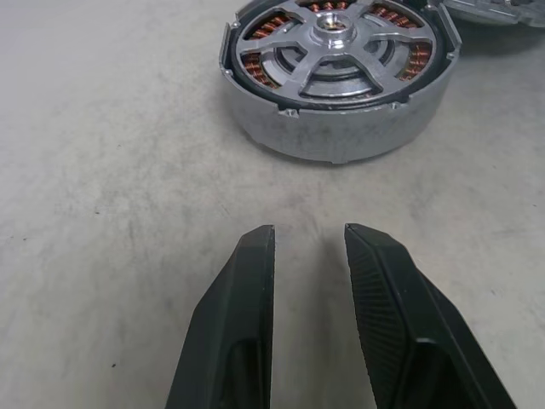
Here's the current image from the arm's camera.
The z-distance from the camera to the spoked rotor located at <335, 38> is 4.4 inches.
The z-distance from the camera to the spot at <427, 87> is 3.9 inches.
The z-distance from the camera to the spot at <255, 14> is 5.2 inches.
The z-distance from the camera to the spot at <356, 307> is 3.5 inches.
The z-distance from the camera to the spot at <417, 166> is 4.4 inches.
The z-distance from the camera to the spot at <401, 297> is 2.4 inches.
